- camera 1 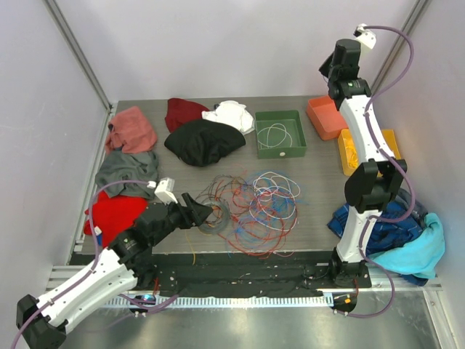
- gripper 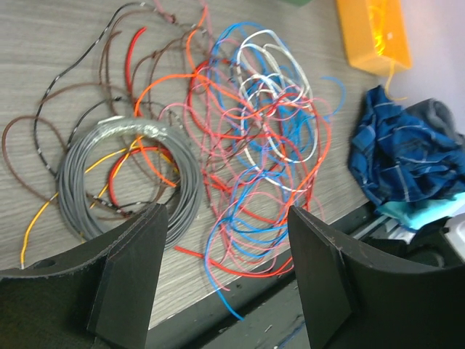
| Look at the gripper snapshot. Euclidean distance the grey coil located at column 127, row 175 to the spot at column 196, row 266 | 110 mm. |
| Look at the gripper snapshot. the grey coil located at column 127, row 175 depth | 245 mm. |
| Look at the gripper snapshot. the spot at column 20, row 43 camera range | 204 mm. |
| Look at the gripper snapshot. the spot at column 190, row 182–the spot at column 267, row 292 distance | 183 mm. |
